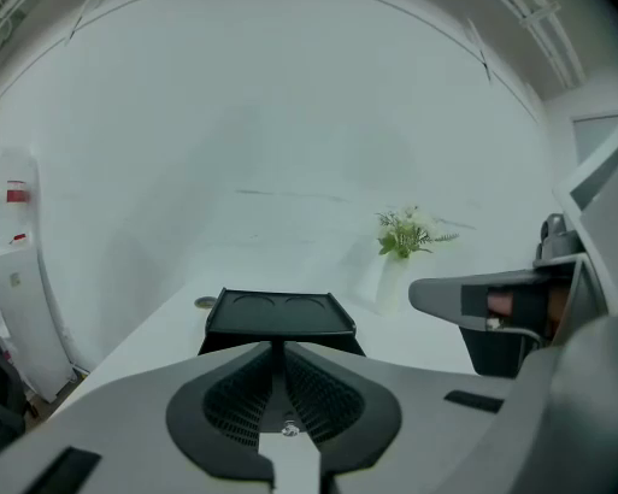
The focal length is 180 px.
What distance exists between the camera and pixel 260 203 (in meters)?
0.503

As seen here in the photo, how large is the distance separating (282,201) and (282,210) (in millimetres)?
24

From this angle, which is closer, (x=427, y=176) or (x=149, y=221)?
(x=149, y=221)

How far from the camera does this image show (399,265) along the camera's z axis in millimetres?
451

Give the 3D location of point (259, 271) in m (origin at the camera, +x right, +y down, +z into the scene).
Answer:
(-0.150, 0.075, 0.535)

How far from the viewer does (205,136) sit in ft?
1.431

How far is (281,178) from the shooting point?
19.86 inches

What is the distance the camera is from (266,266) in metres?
0.538

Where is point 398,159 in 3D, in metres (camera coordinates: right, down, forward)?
(0.306, -0.295, 0.572)

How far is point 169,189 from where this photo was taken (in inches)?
17.17

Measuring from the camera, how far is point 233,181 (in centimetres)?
47.6

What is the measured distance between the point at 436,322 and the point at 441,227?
371 mm

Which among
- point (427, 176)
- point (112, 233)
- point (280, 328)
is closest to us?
point (280, 328)

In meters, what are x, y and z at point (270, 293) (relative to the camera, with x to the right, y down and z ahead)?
(-0.082, 0.101, 0.378)

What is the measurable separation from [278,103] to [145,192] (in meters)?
0.491

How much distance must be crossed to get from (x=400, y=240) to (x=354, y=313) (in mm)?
228

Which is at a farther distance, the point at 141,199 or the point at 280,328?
the point at 141,199

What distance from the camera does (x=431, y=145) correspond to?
59.3 cm

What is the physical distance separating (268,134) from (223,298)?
45.9 centimetres

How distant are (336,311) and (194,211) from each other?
468mm

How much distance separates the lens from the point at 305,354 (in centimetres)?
8.6

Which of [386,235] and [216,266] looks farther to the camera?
[216,266]

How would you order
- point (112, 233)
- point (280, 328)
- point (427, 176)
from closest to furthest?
point (280, 328) < point (112, 233) < point (427, 176)
